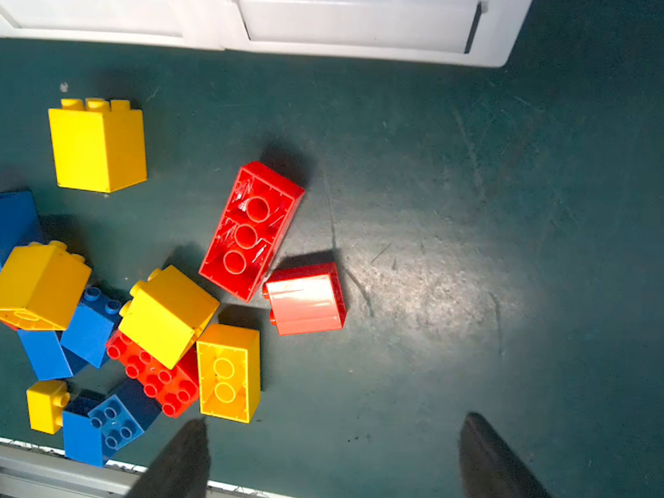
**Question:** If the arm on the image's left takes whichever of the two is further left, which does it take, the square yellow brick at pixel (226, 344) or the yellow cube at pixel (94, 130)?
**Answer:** The yellow cube.

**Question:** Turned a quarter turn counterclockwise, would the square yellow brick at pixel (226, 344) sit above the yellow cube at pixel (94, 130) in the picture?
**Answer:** Yes.

